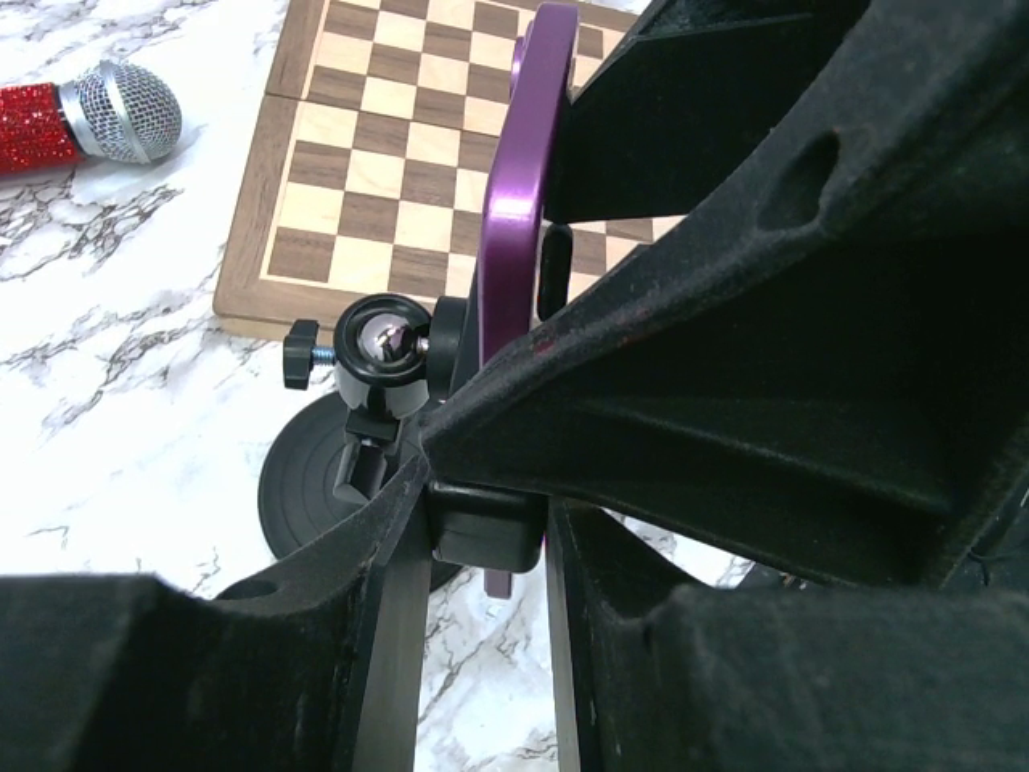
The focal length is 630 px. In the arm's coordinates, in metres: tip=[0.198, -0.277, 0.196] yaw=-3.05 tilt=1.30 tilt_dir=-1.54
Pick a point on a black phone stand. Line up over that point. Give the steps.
Black phone stand: at (383, 341)
Where the gripper would land: (491, 473)
Gap right in the picture ≈ -0.027 m
Gap up in the picture ≈ 0.032 m
Picture right, in the arm's axes = (cos(yaw), sin(yaw)) = (cos(-3.05), sin(-3.05)) = (-0.996, -0.091)
Picture up, in the arm's axes = (-sin(yaw), cos(yaw)) = (0.091, -0.996)
Move = gap right · picture right + gap up · picture up = -0.027 · (-0.996, -0.091) + 0.032 · (0.091, -0.996) = (0.030, -0.029) m
Target = tip + move = (0.198, -0.277) + (0.030, -0.029) = (0.228, -0.306) m
Length of the move = √(0.030² + (-0.029)²) = 0.042 m
Lined up before the move (within 0.02 m)? 0.042 ≥ 0.02, so no
